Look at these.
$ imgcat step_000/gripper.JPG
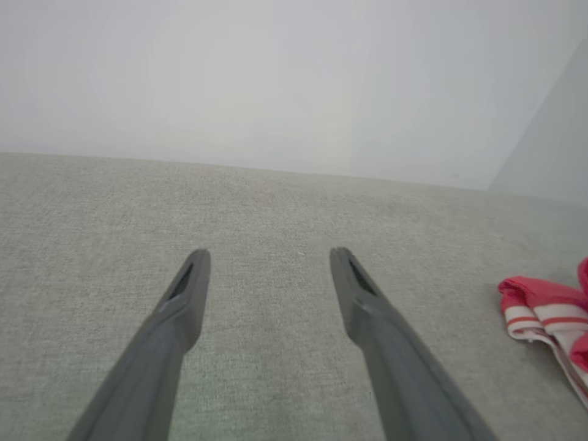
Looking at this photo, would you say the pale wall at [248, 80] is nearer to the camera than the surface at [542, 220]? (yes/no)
no
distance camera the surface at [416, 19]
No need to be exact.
around 47 cm
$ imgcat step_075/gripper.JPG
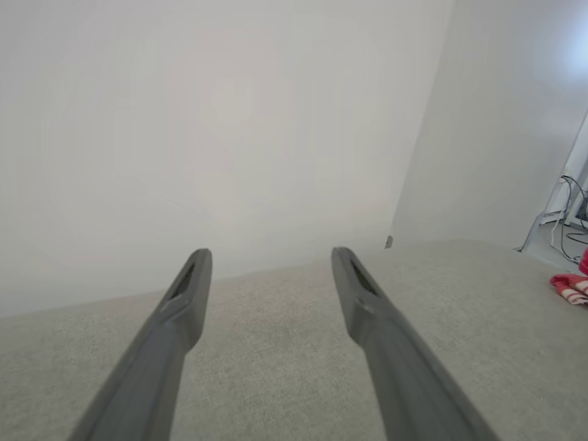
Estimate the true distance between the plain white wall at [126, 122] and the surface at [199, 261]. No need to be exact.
around 35 cm
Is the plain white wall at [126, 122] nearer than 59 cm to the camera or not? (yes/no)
yes
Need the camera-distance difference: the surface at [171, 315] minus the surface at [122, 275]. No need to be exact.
around -36 cm
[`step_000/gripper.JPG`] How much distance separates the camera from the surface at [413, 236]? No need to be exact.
around 28 cm
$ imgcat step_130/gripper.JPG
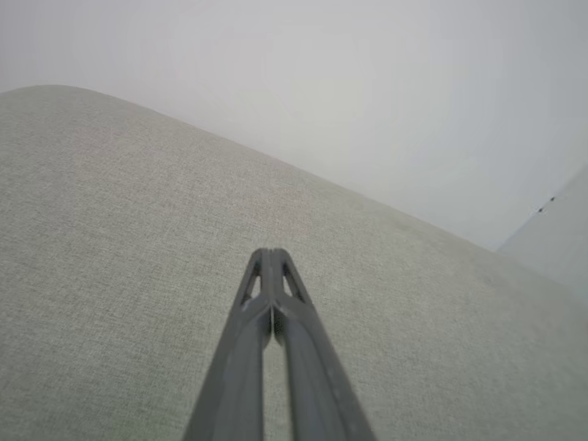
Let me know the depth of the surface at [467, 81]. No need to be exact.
around 60 cm
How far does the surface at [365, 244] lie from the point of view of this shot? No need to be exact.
around 36 cm
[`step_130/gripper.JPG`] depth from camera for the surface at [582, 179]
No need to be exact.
around 74 cm
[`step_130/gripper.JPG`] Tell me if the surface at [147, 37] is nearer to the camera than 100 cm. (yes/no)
yes
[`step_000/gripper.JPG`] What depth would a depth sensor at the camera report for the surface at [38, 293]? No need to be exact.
around 16 cm
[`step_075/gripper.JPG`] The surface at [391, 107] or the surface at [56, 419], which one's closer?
the surface at [56, 419]
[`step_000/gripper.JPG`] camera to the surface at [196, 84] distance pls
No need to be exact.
around 44 cm
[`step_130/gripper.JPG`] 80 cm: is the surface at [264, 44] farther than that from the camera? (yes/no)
no
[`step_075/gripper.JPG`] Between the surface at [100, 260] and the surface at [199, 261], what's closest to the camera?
the surface at [199, 261]
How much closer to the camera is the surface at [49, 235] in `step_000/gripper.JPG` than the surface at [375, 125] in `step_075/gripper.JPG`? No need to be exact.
40 cm
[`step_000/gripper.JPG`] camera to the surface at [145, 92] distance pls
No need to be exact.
around 43 cm
